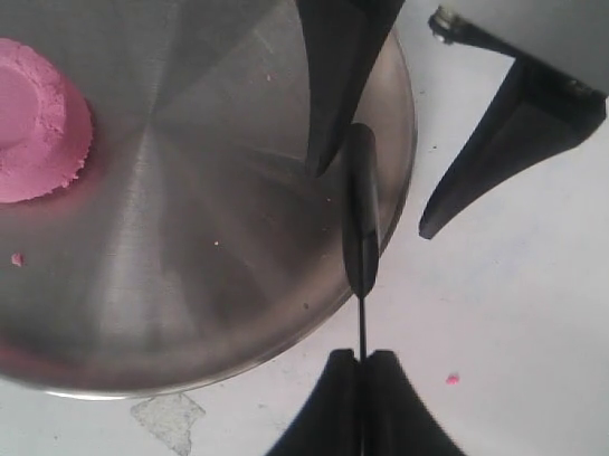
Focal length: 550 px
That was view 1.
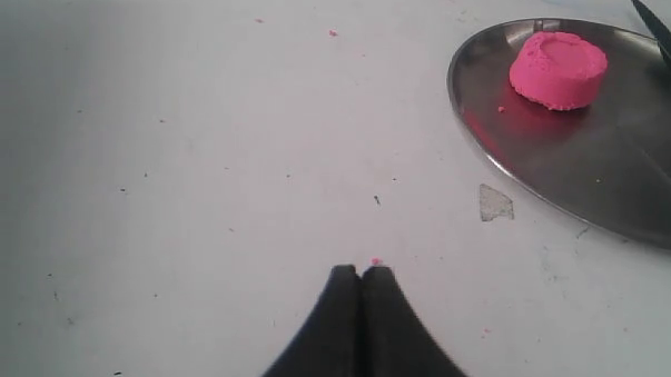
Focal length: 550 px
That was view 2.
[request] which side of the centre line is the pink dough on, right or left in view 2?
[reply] right
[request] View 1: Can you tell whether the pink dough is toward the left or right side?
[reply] left
